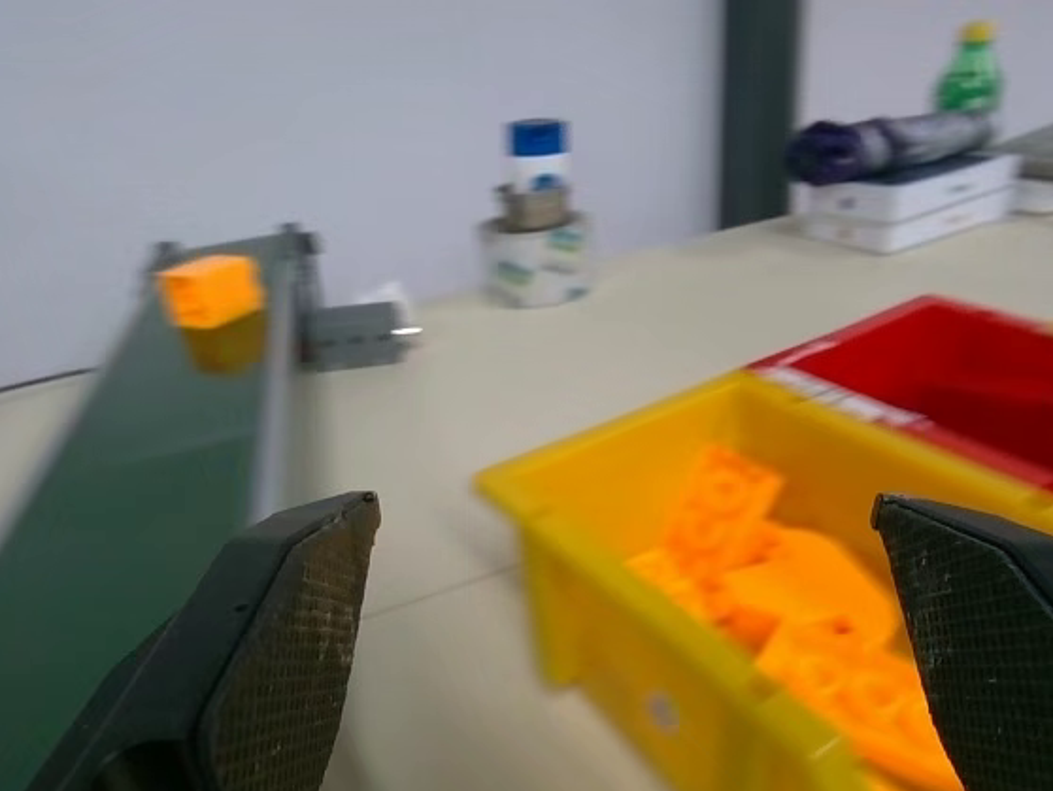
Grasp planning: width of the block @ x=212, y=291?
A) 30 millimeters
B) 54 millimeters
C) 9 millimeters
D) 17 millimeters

B) 54 millimeters

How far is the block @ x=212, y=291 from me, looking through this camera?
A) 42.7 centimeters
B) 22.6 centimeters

A) 42.7 centimeters

